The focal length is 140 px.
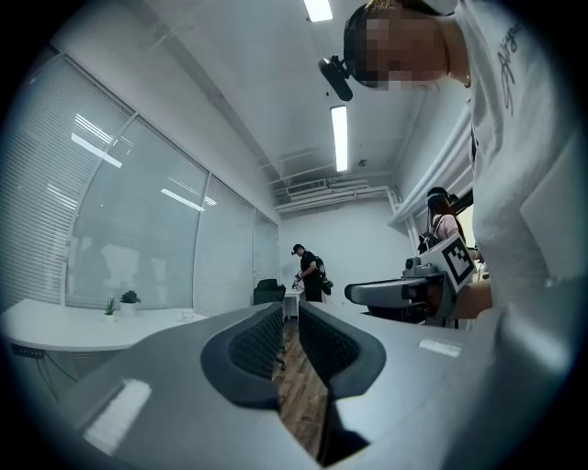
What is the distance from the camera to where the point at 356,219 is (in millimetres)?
3165

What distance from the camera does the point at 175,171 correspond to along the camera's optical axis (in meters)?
1.053

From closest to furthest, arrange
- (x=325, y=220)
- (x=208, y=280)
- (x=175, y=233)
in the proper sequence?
(x=175, y=233), (x=208, y=280), (x=325, y=220)

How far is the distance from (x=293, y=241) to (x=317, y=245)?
1.964ft

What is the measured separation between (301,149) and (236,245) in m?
2.154

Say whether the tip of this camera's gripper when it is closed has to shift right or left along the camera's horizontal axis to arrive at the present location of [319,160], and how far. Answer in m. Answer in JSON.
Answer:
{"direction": "right", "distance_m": 0.540}

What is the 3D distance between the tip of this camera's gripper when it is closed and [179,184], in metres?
1.621

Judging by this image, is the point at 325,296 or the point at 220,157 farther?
the point at 325,296

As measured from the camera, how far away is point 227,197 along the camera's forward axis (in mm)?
1821

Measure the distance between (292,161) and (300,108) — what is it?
1.153 meters

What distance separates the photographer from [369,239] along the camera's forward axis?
9.672ft

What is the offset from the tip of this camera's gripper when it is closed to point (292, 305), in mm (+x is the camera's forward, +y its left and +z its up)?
(2857, 35, -1566)

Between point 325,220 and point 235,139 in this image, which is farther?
point 325,220

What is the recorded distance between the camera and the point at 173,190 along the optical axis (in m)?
1.039

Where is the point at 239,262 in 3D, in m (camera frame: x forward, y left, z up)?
(1.879, 0.774, -0.406)

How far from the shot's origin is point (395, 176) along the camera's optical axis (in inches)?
109.04

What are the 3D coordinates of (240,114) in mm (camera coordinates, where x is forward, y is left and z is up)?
(1654, 820, 1850)

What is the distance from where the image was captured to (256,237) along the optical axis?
2.448 m

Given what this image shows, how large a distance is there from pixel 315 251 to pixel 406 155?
2.867 metres

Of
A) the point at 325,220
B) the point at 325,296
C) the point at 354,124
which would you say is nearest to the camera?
the point at 354,124

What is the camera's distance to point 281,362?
120.1 centimetres

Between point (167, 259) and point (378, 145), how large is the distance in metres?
3.643

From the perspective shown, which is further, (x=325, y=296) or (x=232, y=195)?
(x=325, y=296)

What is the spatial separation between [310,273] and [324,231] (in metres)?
1.224

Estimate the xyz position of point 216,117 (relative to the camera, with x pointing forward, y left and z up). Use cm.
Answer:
(159.1, 118.9, 179.7)

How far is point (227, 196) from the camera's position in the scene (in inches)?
71.75

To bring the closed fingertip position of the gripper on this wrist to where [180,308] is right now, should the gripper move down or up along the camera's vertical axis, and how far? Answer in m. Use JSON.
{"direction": "down", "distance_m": 0.588}
